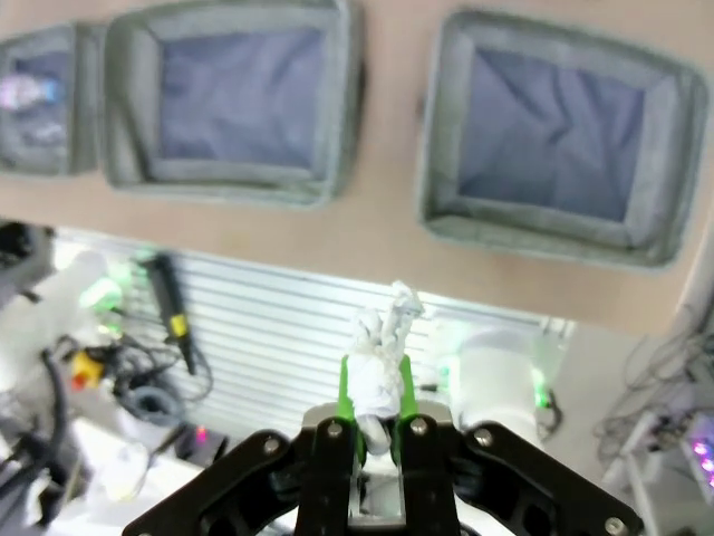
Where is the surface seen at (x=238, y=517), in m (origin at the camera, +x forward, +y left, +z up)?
(0.087, 0.029, -0.059)

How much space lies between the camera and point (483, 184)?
413mm

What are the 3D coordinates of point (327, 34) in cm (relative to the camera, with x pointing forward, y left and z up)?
(37.7, 2.9, 25.7)

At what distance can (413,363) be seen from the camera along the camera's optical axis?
0.698 meters

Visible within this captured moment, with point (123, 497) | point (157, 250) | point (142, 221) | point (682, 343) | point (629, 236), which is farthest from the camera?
point (682, 343)

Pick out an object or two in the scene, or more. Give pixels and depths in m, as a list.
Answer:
- white paper wad [382, 336]: 0.139 m

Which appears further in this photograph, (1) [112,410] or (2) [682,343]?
(2) [682,343]

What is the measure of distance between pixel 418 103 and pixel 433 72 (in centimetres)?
9.2

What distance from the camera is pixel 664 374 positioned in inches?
55.39

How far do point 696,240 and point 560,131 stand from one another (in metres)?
0.239

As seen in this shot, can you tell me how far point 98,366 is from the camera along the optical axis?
845 mm

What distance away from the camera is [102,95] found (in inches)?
14.57

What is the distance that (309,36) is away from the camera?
0.383 metres

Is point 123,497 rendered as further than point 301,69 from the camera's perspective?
Yes

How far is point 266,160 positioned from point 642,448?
6.794 feet

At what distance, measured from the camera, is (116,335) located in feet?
2.478

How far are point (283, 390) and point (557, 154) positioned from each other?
640mm

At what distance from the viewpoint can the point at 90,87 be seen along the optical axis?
0.414m
